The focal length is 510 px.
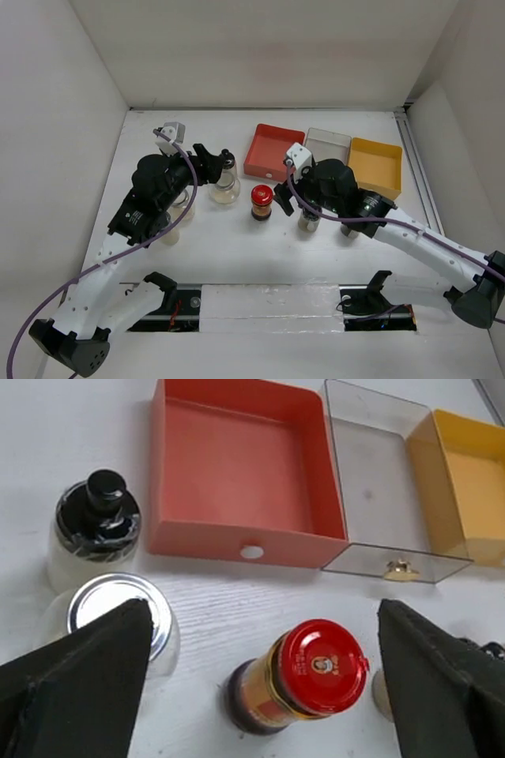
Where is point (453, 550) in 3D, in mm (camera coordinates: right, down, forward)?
(235, -20, 578)

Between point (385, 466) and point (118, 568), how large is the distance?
0.394 m

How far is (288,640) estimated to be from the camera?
13.40 inches

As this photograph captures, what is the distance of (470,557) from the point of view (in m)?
0.606

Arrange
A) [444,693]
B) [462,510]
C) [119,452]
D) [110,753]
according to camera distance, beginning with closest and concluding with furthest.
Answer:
[444,693] < [110,753] < [119,452] < [462,510]

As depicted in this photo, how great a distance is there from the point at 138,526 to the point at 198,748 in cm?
18.9

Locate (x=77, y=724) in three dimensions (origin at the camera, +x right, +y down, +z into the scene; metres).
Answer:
(-0.033, 0.030, 0.099)

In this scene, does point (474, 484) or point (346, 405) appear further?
point (474, 484)

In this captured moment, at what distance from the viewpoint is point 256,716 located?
0.404 m

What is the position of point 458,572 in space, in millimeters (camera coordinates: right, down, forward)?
(257, 6, 616)

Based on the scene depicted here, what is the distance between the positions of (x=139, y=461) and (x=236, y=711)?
0.859ft

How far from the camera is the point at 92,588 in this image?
1.119 ft

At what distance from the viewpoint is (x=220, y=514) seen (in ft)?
1.709

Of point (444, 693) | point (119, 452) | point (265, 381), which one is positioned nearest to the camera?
point (444, 693)

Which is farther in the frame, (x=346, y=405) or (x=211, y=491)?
(x=346, y=405)

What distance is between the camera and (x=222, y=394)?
1.823 ft

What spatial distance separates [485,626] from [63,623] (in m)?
0.484

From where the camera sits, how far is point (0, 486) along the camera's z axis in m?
0.452

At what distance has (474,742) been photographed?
7.8cm

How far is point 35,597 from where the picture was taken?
0.424 metres

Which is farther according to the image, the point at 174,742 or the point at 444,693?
the point at 174,742

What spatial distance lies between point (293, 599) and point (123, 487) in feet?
0.767

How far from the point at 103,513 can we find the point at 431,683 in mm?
282
